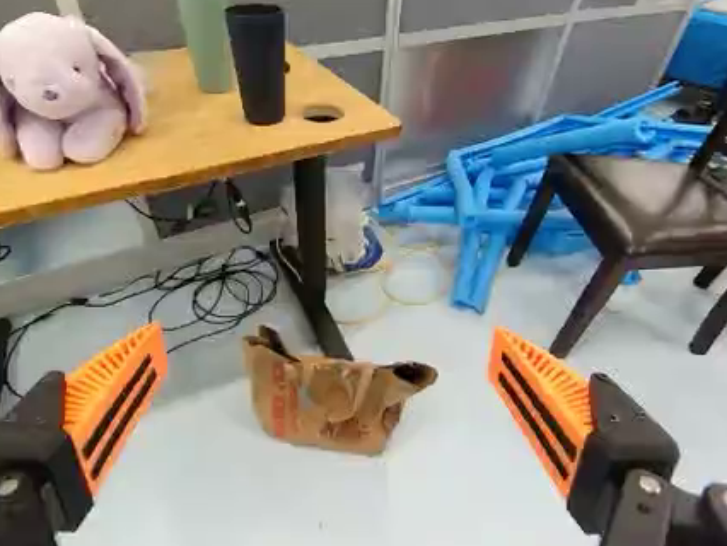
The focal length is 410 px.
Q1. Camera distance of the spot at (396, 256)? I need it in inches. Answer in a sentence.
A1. The spot at (396, 256) sits 59.3 in from the camera.

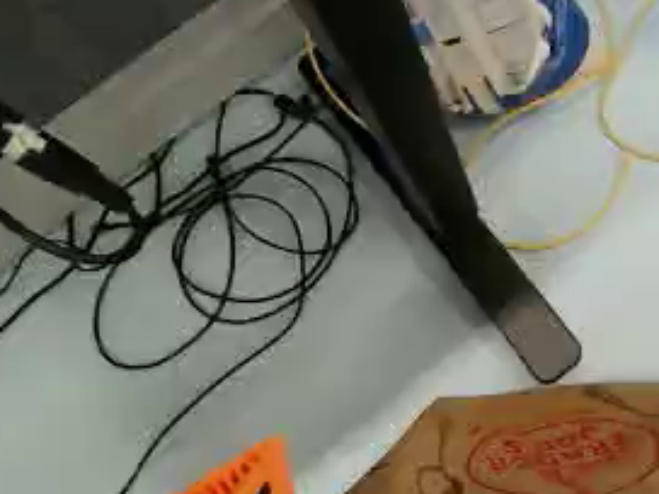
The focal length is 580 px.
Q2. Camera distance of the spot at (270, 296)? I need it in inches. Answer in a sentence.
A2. The spot at (270, 296) sits 33.4 in from the camera.

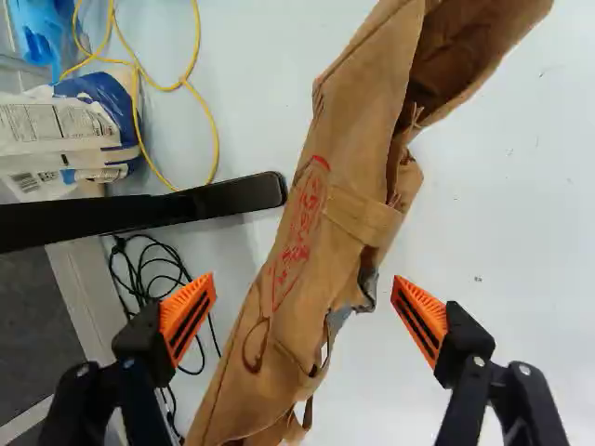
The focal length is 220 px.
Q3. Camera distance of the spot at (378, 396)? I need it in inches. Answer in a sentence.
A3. The spot at (378, 396) sits 17.6 in from the camera.

